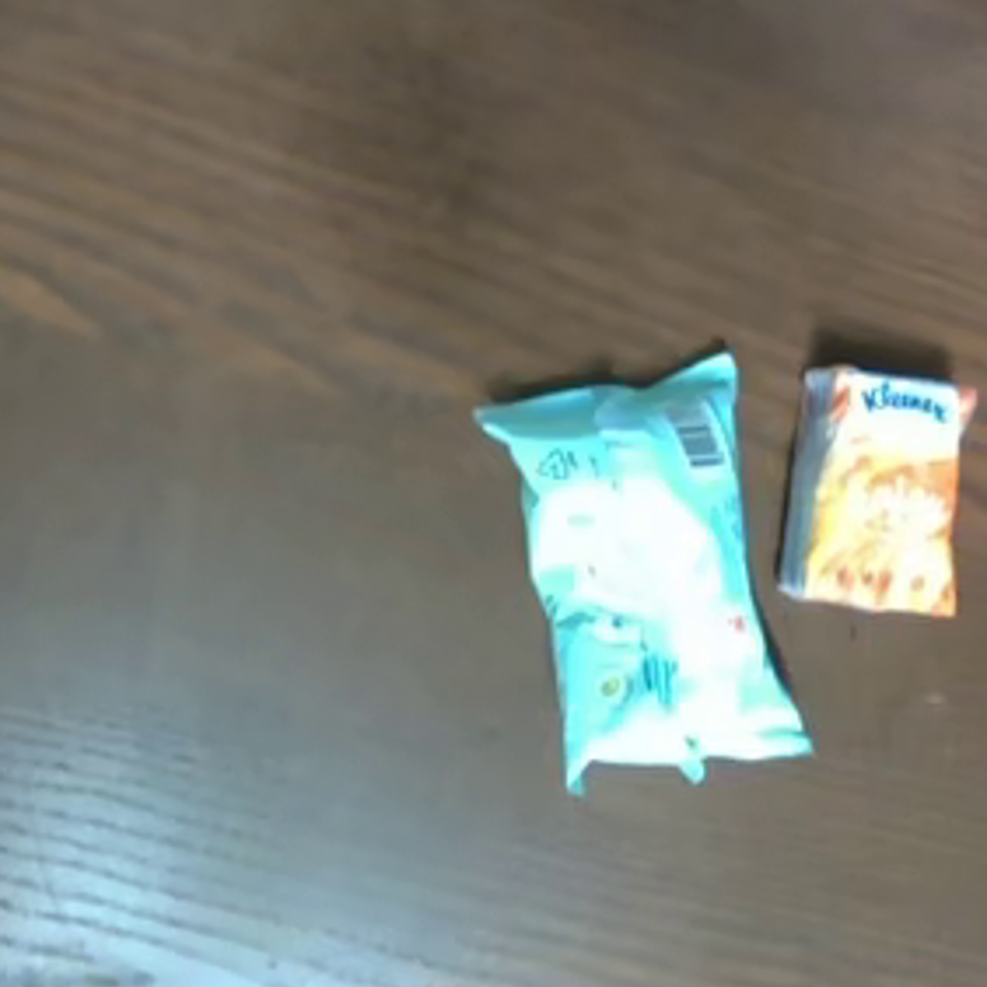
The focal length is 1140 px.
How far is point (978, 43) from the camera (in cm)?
39.8
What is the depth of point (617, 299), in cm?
37.1
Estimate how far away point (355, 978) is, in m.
0.346
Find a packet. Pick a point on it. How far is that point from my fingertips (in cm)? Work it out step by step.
Where the fingertips would meet: pixel (508, 843), depth ≈ 9.5 cm
Packet: pixel (880, 421), depth ≈ 34.8 cm
Ahead = object depth − fingertip depth = 34.8 − 9.5 = 25.3 cm
Right of the fingertips ≈ 11.1 cm
Down from the fingertips ≈ -4.0 cm
Straight-line distance = √(ahead² + right² + down²) = √(25.3² + 11.1² + (-4.0)²) = 27.9 cm
